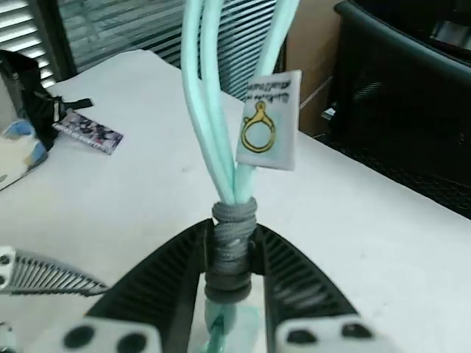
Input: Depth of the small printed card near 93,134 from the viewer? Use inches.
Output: 21.3 in
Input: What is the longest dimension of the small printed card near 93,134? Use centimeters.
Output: 9.1 cm
